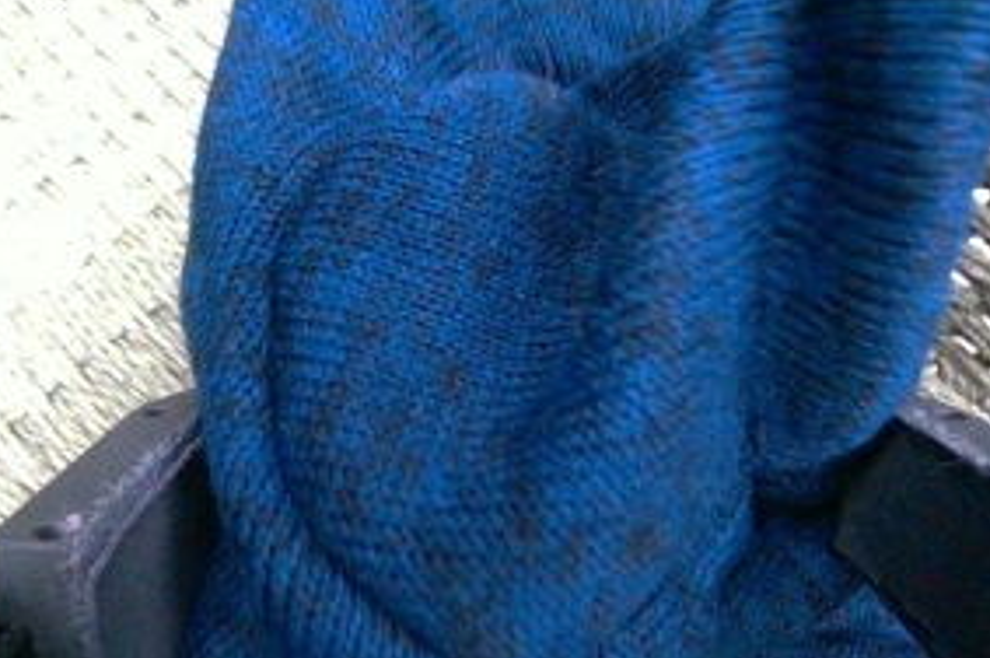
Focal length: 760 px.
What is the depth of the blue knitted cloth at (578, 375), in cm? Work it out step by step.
True size ≈ 7.6 cm
Edges: (192, 340), (895, 404)
Apparent size = √((895 − 192)² + (404 − 340)²) = 706 px
Depth = focal length × true size ÷ apparent size = 760 × 7.6 ÷ 706 = 8.2 cm
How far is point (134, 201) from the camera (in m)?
0.202
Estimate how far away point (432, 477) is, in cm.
7.7
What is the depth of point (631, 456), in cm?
7.6
